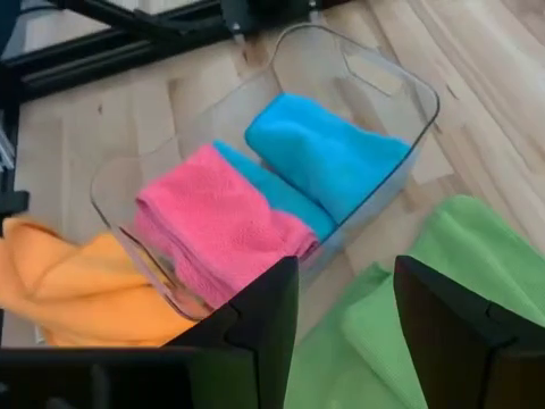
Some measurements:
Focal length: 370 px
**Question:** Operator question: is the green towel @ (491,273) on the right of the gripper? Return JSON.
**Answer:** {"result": true}

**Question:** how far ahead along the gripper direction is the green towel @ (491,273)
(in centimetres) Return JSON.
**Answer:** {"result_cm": 18.0}

